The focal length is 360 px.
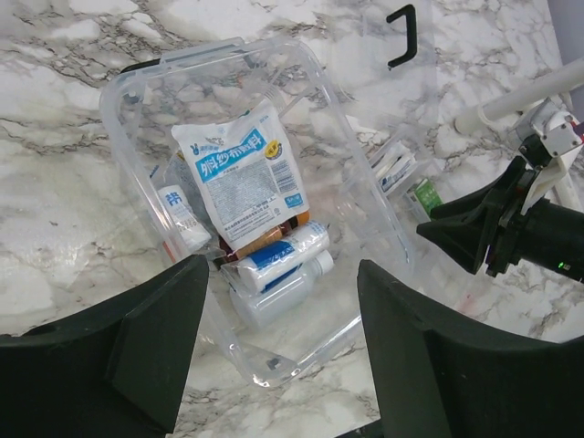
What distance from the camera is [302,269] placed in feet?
1.045

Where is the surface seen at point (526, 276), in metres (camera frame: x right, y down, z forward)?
(0.363, 0.084, 0.552)

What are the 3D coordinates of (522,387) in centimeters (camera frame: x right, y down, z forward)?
(3.1, 2.2, 4.8)

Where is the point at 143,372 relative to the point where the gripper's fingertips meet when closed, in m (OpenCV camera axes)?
(-0.031, 0.018, -0.062)

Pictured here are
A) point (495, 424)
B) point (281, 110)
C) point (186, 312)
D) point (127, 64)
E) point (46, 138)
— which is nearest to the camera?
point (495, 424)

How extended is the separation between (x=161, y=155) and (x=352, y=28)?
0.316 m

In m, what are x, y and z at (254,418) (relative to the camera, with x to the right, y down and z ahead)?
(-0.038, 0.182, 0.331)

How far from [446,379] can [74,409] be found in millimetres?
67

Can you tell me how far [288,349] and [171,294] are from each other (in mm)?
276

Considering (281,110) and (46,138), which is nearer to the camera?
(46,138)

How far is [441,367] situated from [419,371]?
0.041ft

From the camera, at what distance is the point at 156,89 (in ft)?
1.125

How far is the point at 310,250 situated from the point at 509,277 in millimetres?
385

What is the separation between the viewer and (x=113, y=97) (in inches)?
8.38

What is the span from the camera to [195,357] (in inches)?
12.51

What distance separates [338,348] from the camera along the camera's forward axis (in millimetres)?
378

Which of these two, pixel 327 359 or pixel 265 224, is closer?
pixel 265 224

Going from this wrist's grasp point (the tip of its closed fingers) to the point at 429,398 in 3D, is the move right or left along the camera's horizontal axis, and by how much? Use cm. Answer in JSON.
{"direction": "right", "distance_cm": 3.3}

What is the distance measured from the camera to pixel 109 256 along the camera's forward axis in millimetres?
301

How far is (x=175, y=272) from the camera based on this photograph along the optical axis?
0.396 ft

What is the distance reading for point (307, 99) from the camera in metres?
0.421

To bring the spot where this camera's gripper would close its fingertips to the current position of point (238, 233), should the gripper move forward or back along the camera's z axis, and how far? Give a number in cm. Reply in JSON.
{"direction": "forward", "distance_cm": 14.6}

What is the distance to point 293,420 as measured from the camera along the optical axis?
0.348 m

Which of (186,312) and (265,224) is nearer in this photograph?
(186,312)

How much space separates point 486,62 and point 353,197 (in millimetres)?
398

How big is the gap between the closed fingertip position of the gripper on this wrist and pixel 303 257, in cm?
16.0

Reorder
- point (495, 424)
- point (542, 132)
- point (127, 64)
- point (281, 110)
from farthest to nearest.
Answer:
point (281, 110) → point (127, 64) → point (542, 132) → point (495, 424)
